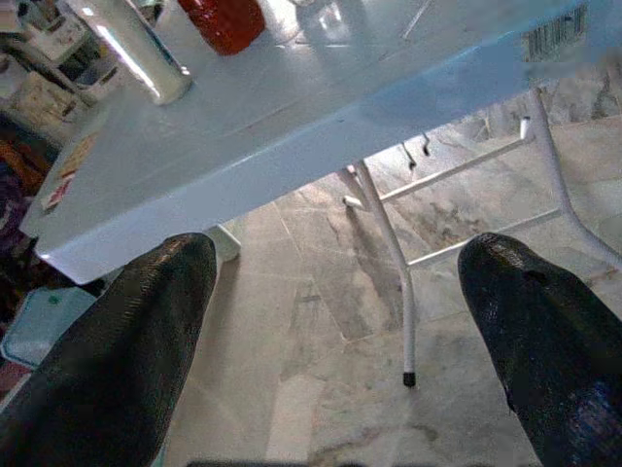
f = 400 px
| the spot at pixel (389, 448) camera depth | 29.6 inches |
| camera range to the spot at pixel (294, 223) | 46.2 inches |
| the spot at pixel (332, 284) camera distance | 39.1 inches |
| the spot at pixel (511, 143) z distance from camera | 36.9 inches |
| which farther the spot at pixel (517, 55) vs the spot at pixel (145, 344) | the spot at pixel (517, 55) |
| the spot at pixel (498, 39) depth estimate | 8.0 inches |
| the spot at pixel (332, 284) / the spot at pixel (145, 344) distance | 37.0 inches |
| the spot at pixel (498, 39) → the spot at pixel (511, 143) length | 33.0 inches |
